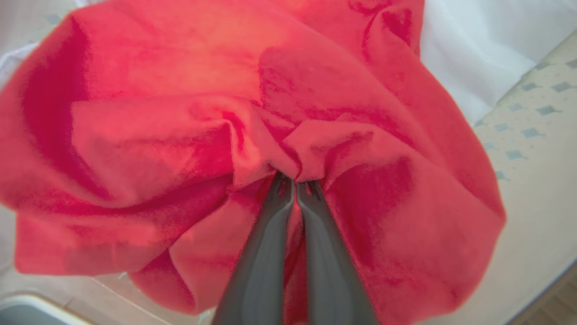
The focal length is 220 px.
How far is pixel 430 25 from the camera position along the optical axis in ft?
0.43

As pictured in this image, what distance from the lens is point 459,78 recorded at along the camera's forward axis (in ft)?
0.44

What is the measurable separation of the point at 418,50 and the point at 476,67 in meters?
0.04

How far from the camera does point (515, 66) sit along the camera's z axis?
121 millimetres

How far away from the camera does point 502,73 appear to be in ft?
0.41

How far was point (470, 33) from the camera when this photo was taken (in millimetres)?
124

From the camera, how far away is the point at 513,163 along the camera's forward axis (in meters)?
0.11

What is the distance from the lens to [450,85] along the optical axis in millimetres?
137

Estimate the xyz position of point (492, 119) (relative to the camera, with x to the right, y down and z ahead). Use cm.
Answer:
(12.2, -2.2, 12.8)

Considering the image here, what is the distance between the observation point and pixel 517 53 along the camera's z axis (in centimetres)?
11.9

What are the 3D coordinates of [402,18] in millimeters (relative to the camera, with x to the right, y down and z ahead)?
(70, -84, 133)

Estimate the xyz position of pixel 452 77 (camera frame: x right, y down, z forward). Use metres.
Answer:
(0.102, -0.049, 0.136)

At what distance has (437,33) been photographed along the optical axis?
0.13 metres

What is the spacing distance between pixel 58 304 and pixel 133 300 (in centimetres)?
3.1

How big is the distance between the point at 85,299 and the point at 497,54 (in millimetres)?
254
